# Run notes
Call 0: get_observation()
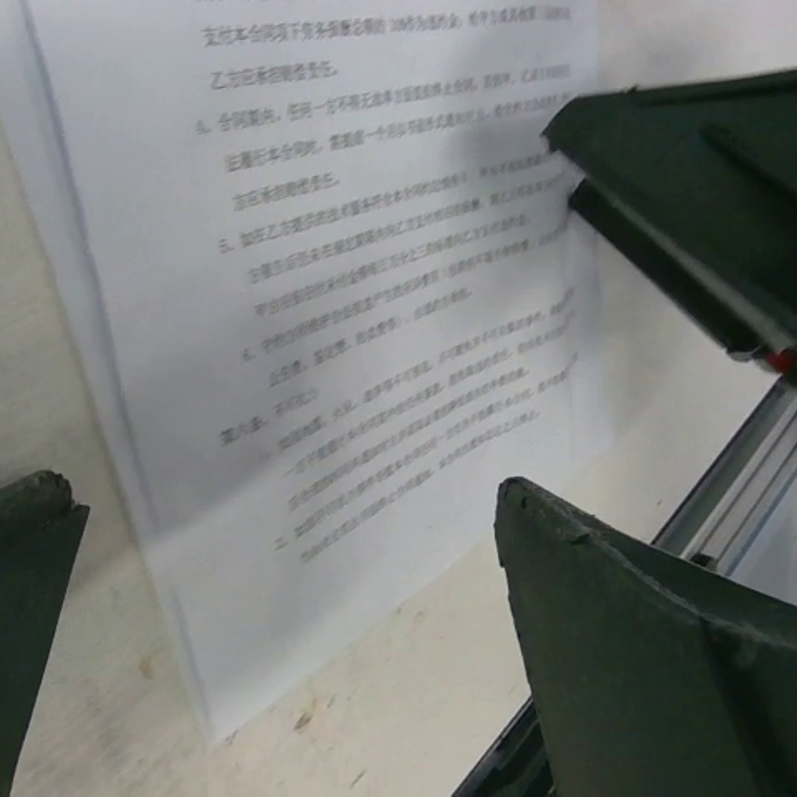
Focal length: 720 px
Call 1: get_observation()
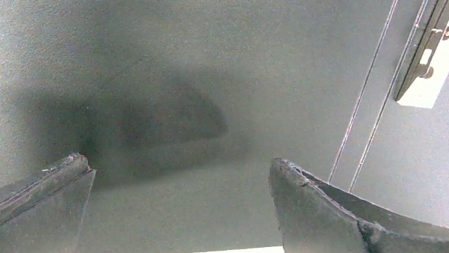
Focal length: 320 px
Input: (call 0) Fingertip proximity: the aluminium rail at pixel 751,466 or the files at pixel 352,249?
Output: the files
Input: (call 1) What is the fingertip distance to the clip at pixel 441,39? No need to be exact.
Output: 6 inches
